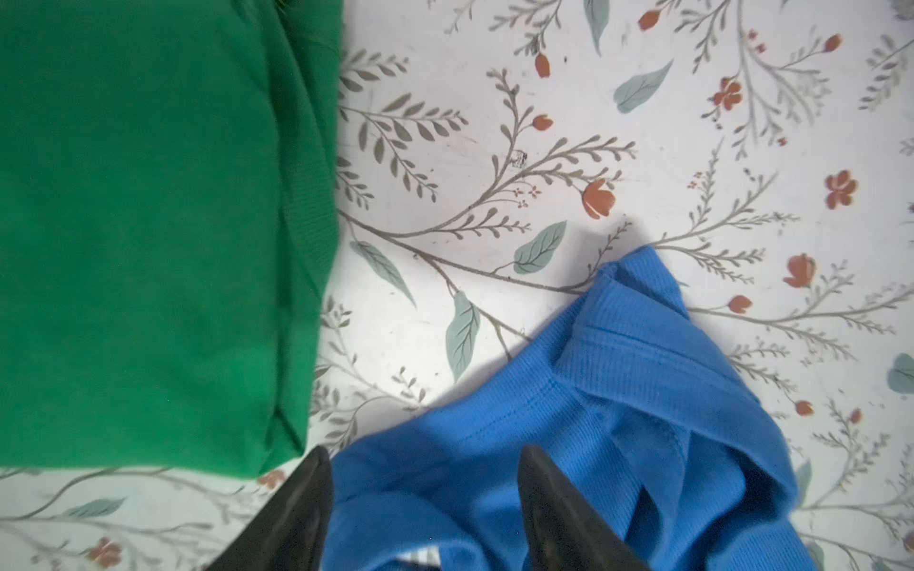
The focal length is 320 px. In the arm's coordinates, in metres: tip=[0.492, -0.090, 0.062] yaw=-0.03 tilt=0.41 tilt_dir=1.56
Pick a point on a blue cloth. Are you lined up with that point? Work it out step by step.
Blue cloth: at (623, 391)
Spot straight below the gripper: (428, 387)
Error right in the picture: about 0.078 m
Error up in the picture: about 0.008 m
Picture right, in the arm's axes = (cos(yaw), sin(yaw)) = (cos(-0.03), sin(-0.03)) = (1.000, -0.030)
Picture up, in the arm's axes = (-sin(yaw), cos(yaw)) = (0.030, 1.000)
Move = error right * picture right + error up * picture up = 0.078 * (1.000, -0.030) + 0.008 * (0.030, 1.000) = (0.078, 0.006) m
Target = tip + move = (0.492, -0.090) + (0.078, 0.006) = (0.570, -0.084) m
Length of the move = sqrt(0.078^2 + 0.006^2) = 0.078 m
Lined up (within 0.02 m)? 0.078 >= 0.02, so no
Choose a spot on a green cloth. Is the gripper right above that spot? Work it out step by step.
Green cloth: at (169, 103)
Spot straight below the gripper: (428, 387)
Error right in the picture: about -0.081 m
Error up in the picture: about 0.104 m
Picture right, in the arm's axes = (cos(yaw), sin(yaw)) = (cos(-0.03), sin(-0.03)) = (1.000, -0.030)
Picture up, in the arm's axes = (-sin(yaw), cos(yaw)) = (0.030, 1.000)
Move = error right * picture right + error up * picture up = -0.081 * (1.000, -0.030) + 0.104 * (0.030, 1.000) = (-0.078, 0.106) m
Target = tip + move = (0.492, -0.090) + (-0.078, 0.106) = (0.414, 0.016) m
Length of the move = sqrt((-0.078)^2 + 0.106^2) = 0.132 m
Lined up (within 0.02 m)? 0.132 >= 0.02, so no
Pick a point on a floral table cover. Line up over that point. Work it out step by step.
Floral table cover: at (557, 133)
Spot straight below the gripper: (428, 387)
Error right in the picture: about 0.060 m
Error up in the picture: about 0.113 m
Picture right, in the arm's axes = (cos(yaw), sin(yaw)) = (cos(-0.03), sin(-0.03)) = (1.000, -0.030)
Picture up, in the arm's axes = (-sin(yaw), cos(yaw)) = (0.030, 1.000)
Move = error right * picture right + error up * picture up = 0.060 * (1.000, -0.030) + 0.113 * (0.030, 1.000) = (0.063, 0.111) m
Target = tip + move = (0.492, -0.090) + (0.063, 0.111) = (0.555, 0.021) m
Length of the move = sqrt(0.063^2 + 0.111^2) = 0.128 m
Lined up to begin with (within 0.02 m)? 0.128 >= 0.02, so no
